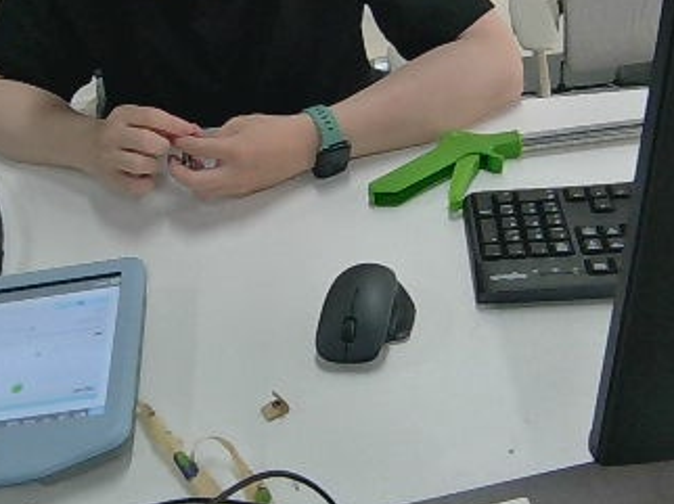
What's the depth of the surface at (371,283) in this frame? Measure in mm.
The surface at (371,283) lies at roughly 797mm from the camera.

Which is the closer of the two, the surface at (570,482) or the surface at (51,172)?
Of the surface at (570,482) and the surface at (51,172), the one in front from the camera's view is the surface at (570,482).

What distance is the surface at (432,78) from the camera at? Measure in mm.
The distance between the lens and the surface at (432,78) is 983mm.

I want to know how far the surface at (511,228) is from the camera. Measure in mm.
In camera coordinates, the surface at (511,228) has a depth of 862mm.

